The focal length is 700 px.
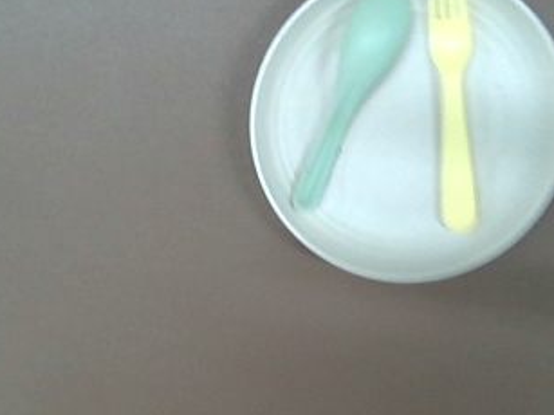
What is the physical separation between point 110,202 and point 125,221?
16 mm

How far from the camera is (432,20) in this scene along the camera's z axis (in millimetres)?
438

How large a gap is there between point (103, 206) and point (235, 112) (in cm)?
11.2

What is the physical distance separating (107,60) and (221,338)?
20.6 cm

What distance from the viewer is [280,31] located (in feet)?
1.49

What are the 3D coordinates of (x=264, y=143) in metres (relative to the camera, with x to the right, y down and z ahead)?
(-0.008, -0.042, 0.458)

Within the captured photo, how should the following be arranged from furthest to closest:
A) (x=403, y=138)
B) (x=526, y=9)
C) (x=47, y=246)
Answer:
(x=47, y=246)
(x=403, y=138)
(x=526, y=9)

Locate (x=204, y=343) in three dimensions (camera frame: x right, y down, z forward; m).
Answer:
(-0.051, 0.098, 0.501)

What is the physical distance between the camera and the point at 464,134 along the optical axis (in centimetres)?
45.0

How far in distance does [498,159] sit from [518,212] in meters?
0.04

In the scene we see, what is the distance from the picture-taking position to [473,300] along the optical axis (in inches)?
19.04

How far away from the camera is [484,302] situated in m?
0.48

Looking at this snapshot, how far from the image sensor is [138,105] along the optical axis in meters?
0.47

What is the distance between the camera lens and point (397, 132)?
0.46 metres

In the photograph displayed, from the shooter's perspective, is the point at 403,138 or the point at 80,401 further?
the point at 80,401

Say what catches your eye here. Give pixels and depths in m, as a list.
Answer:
- plate (412,233): 0.472 m
- fork (453,125): 0.449 m

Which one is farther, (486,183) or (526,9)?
(486,183)

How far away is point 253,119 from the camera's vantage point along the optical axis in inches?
17.55
